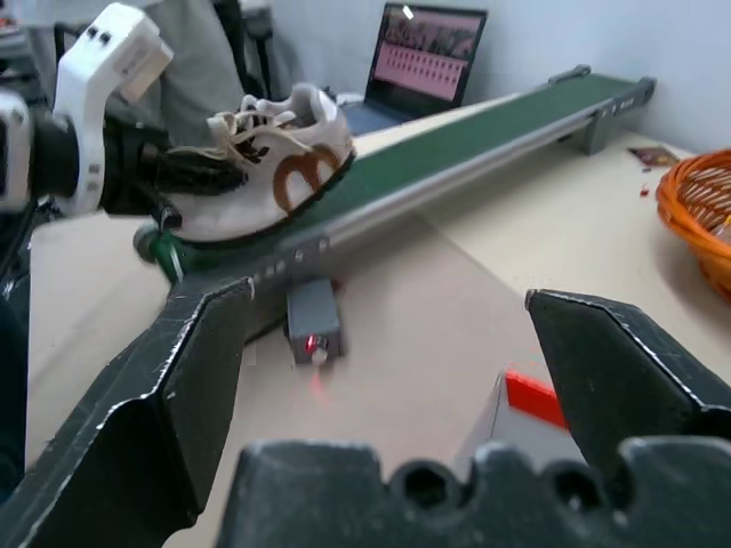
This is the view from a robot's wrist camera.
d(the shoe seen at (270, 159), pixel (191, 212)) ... 0.07 m.
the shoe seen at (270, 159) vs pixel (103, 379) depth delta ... 0.26 m.
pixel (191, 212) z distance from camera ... 0.31 m.
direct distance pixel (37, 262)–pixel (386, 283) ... 0.37 m.
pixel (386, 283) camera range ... 0.42 m.
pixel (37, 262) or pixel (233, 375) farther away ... Pixel (37, 262).
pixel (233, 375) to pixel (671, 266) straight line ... 0.45 m.
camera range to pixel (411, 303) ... 0.40 m.
